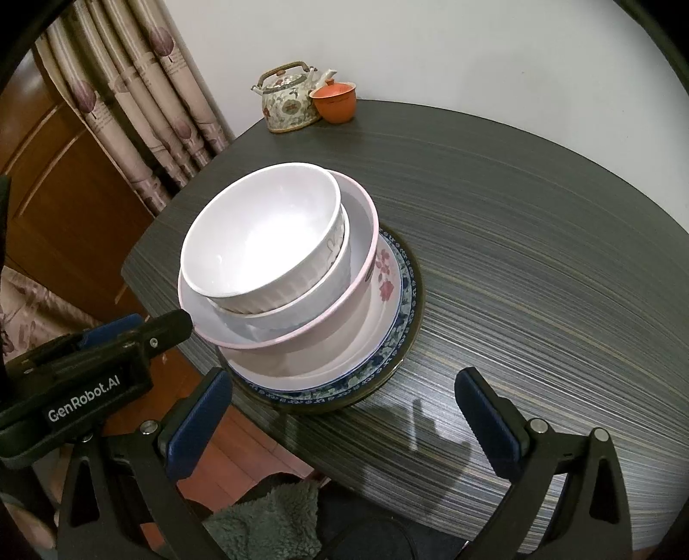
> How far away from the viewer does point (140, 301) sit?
From the lens, point (140, 301) is about 31.5 centimetres away.
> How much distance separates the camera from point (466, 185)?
The camera's distance to point (466, 185) comes out to 29.4 centimetres.
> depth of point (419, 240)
The estimated depth of point (419, 240) from the camera is 26.6 centimetres.
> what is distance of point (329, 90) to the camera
The camera sees point (329, 90) at a depth of 37.4 centimetres.
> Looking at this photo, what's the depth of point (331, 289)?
Seen from the camera, point (331, 289) lies at a depth of 15.0 centimetres.
